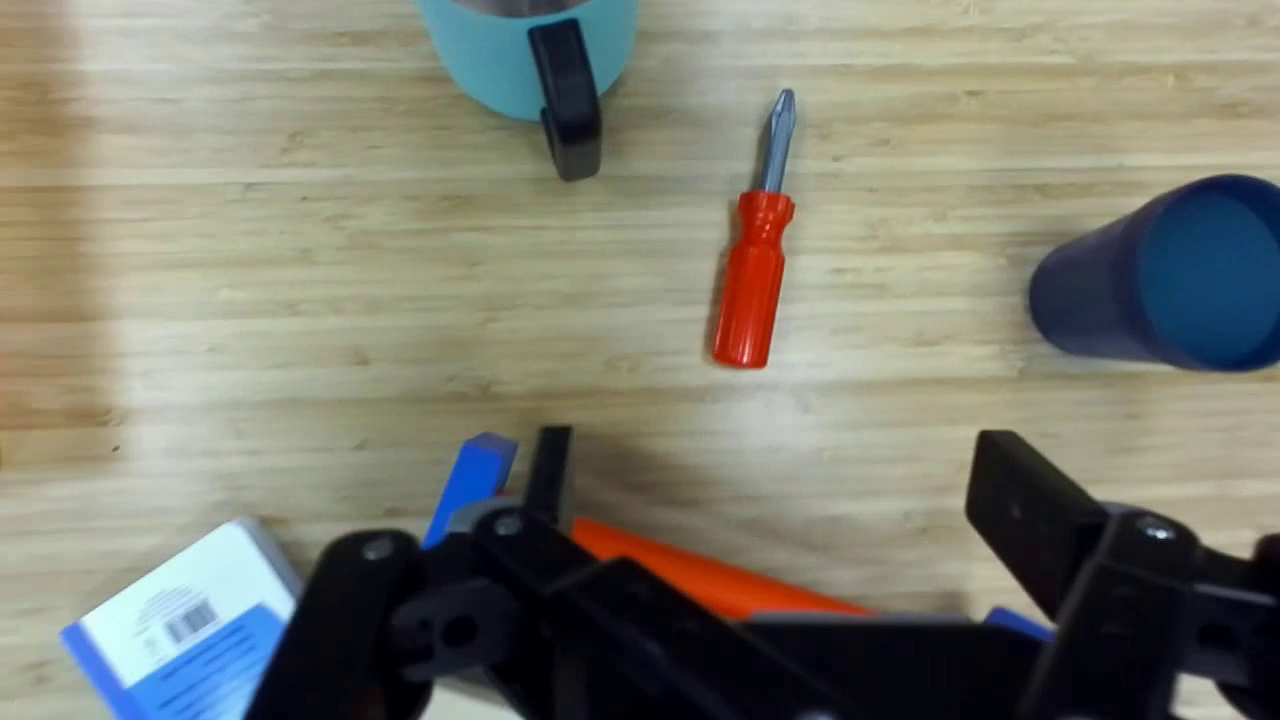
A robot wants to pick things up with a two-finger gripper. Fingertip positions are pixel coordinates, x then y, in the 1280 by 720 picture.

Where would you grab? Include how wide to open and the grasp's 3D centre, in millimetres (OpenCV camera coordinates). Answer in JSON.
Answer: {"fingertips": [[712, 217], [808, 236]], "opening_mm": 45, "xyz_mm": [54, -62, 334]}

